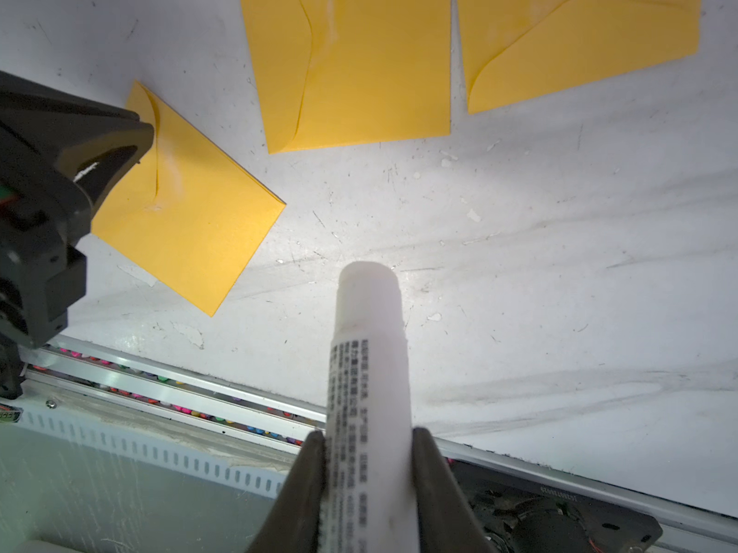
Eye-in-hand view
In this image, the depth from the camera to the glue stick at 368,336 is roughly 9.2 cm.
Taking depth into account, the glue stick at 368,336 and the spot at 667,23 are 20.6 cm apart.
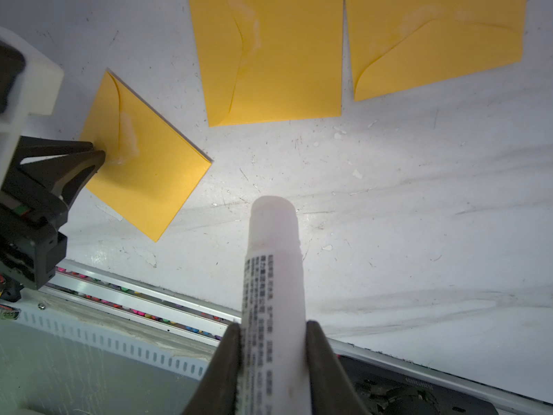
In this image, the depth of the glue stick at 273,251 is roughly 9.2 cm.
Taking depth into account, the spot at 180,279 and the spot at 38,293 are 20.5 cm apart.
